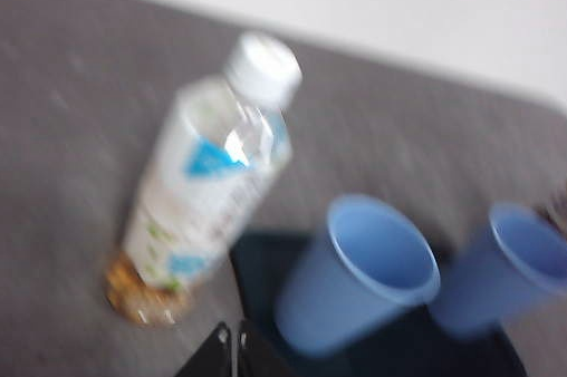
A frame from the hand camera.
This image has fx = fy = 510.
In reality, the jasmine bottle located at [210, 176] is 63 mm wide.
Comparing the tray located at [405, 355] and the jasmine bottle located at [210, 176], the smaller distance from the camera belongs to the jasmine bottle.
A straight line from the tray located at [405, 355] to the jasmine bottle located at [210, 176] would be 268 mm long.
